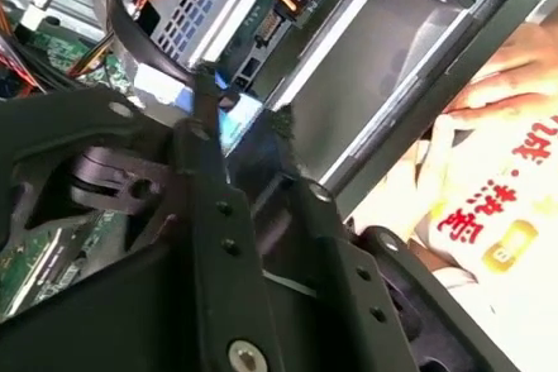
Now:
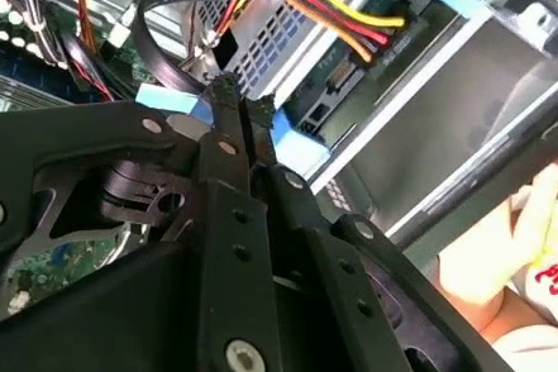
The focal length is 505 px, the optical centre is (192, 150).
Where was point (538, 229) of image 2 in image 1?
[437, 178]
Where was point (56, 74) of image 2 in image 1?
out of view
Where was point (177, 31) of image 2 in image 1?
[90, 13]
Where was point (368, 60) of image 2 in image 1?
[294, 8]
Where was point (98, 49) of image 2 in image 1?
[12, 33]
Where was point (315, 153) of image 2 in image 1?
[250, 108]
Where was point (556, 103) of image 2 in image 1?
[454, 41]
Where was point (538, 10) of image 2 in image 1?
out of view
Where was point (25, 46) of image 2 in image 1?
out of view
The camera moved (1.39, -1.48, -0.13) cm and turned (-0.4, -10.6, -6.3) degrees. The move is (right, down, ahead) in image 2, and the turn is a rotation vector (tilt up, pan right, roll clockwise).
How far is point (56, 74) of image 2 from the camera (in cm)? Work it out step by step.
Match in image 1: out of view, so can't triangulate
Depth ~ 30.1 cm
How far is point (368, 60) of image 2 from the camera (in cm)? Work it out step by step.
Match in image 1: (294, 8)
Lens distortion: small
With the camera's turn undone = (294, 8) rotated by (0.4, 10.6, 6.3) degrees = (413, 14)
Shift in y = 14 - 60 = -46 px
Pixels from centre = 14 - 150 = -136 px
Depth = (focal length * move down - pixels from centre * move ahead) / shift = (505 * (-1.48) - (-136) * (-0.13)) / (-46) = (-747.4 - 17.68) / (-46) = -765.08 / (-46) = 16.6 cm
